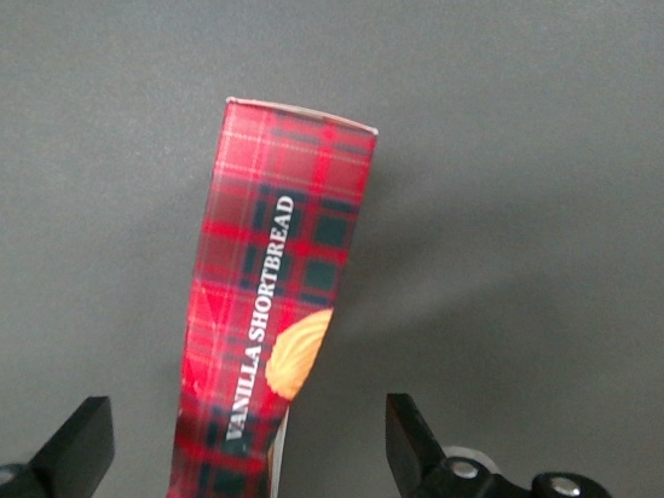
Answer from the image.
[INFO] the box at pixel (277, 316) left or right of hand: right
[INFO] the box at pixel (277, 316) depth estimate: 12.5 cm
